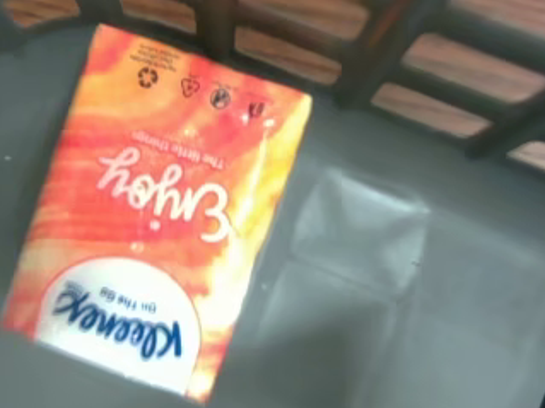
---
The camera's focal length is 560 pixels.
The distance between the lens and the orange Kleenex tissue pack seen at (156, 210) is 5.0 in.
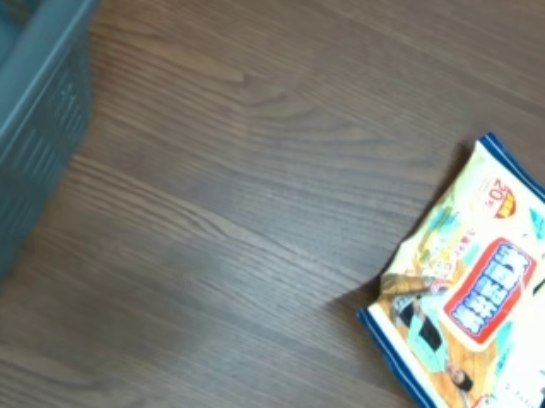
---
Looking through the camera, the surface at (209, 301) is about 18.0 in away.
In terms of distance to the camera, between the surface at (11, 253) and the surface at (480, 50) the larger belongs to the surface at (480, 50).
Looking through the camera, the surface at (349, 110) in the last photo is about 19.6 in away.
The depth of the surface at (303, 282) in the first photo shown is 6.1 in.
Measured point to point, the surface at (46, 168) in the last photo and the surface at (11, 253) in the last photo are 3.2 in apart.
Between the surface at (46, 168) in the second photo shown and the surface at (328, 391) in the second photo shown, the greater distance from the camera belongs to the surface at (328, 391) in the second photo shown.
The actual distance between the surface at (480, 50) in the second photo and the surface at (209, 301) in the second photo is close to 13.2 in.
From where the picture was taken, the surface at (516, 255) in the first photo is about 6.1 in away.
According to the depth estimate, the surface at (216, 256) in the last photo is 18.2 in from the camera.
